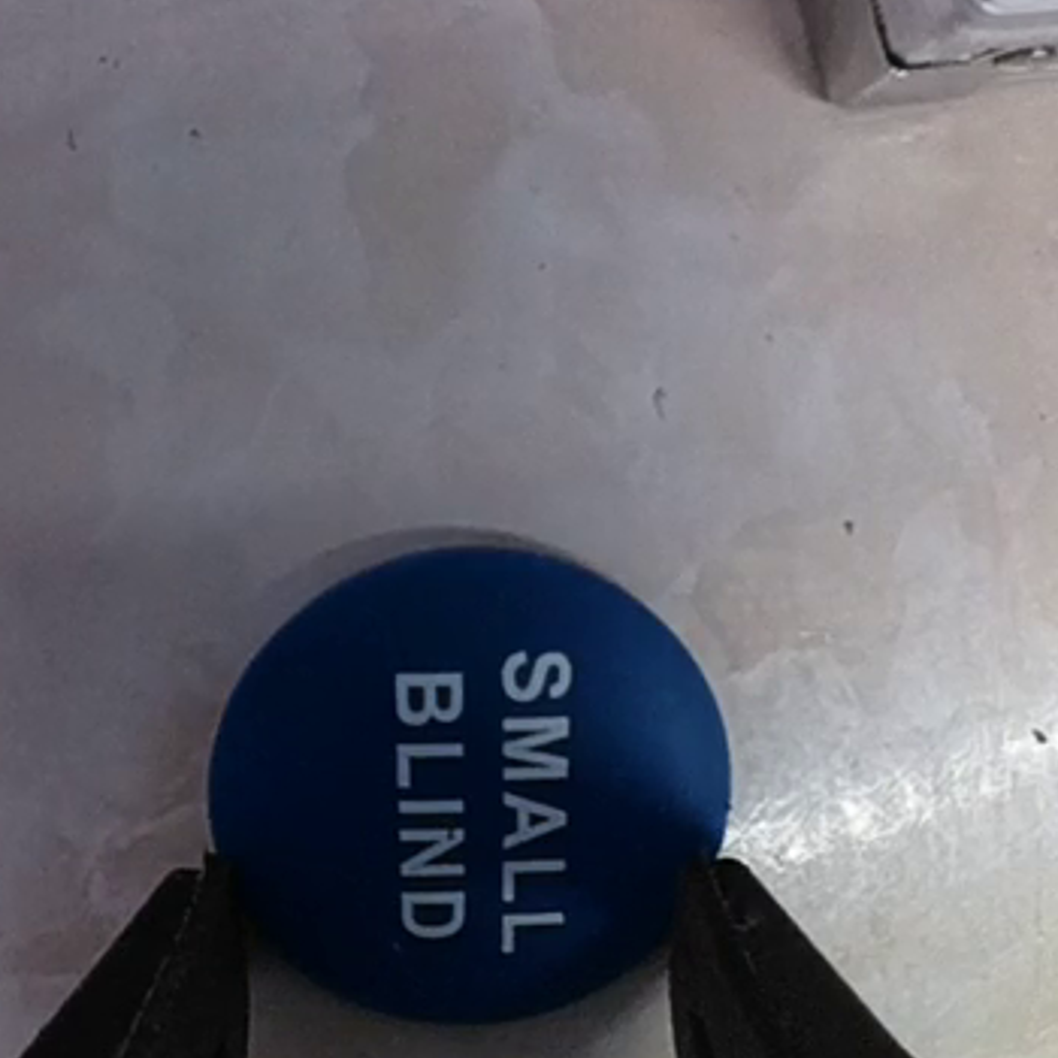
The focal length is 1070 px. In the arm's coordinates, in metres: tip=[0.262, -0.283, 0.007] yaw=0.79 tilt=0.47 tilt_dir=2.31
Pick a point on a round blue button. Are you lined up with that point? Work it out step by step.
Round blue button: at (470, 769)
Spot straight below the gripper: (455, 914)
Offset right in the picture ≈ 0.002 m
Offset up in the picture ≈ 0.016 m
Picture right, in the arm's axes = (cos(yaw), sin(yaw)) = (cos(0.79), sin(0.79)) = (0.704, 0.710)
Picture up, in the arm's axes = (-sin(yaw), cos(yaw)) = (-0.710, 0.704)
Move = offset right × picture right + offset up × picture up = 0.002 × (0.704, 0.710) + 0.016 × (-0.710, 0.704) = (-0.010, 0.013) m
Goal = tip + move = (0.262, -0.283) + (-0.010, 0.013) = (0.252, -0.270) m
Length of the move = √((-0.010)² + 0.013²) = 0.016 m
Lined up (within 0.02 m)? 0.016 < 0.02, so yes
